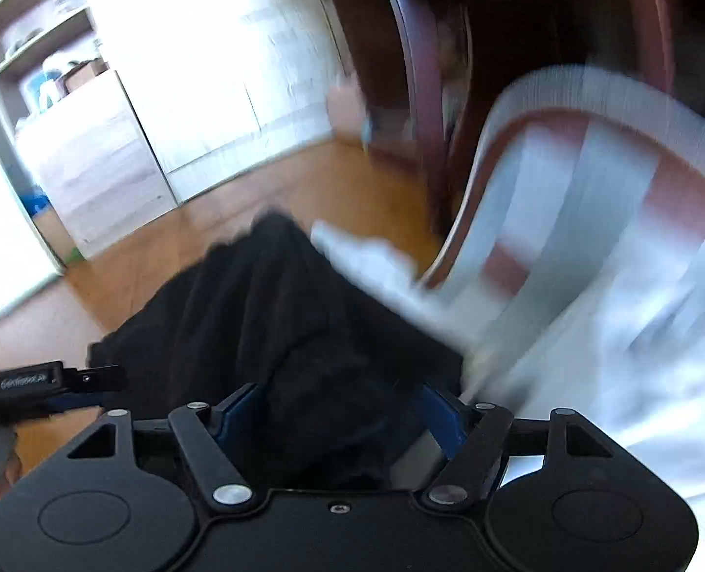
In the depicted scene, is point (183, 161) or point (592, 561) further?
point (183, 161)

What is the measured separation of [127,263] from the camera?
1.013 m

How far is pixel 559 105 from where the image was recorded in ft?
0.835

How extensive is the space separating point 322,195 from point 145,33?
94.2cm

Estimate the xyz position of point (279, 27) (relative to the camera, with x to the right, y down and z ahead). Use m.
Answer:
(-0.261, -0.999, 1.112)

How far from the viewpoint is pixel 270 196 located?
1061mm

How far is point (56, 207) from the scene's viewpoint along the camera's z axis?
3.399 feet

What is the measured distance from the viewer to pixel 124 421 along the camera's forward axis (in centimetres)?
7.4

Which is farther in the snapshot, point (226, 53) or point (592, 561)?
point (226, 53)

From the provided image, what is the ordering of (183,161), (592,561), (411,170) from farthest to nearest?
(183,161), (411,170), (592,561)

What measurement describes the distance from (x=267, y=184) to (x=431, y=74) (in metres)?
0.806

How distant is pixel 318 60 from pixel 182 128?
0.587 m

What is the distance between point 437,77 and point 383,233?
32.1 centimetres

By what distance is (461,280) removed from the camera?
17.34 inches

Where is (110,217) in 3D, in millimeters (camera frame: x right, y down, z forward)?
(-929, -282, 1162)

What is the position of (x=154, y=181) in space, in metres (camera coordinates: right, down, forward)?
(-0.739, -0.408, 1.188)

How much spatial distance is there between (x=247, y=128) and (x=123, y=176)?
508 millimetres

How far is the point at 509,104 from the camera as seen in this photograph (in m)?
0.299

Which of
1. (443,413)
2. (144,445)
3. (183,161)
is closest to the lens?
(144,445)

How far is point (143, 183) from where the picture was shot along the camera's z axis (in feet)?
3.846

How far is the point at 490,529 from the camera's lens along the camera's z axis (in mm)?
45

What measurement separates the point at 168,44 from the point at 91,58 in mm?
347

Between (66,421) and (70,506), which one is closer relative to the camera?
(70,506)
